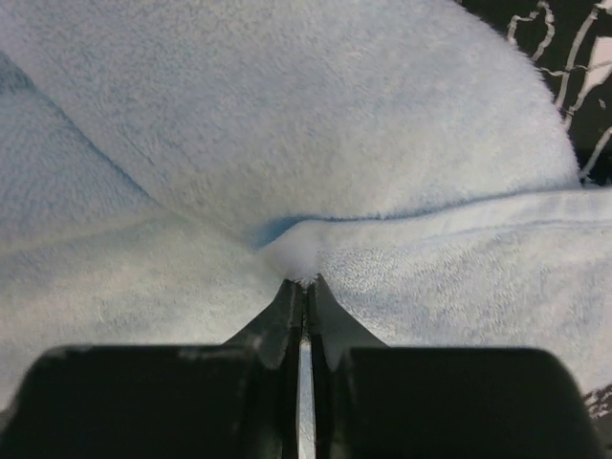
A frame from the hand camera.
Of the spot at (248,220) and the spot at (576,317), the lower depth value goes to the spot at (248,220).
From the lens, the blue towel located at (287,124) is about 11.4 cm away.
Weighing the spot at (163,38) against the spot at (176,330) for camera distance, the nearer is the spot at (163,38).
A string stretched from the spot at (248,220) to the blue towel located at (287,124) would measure 3.4 cm.
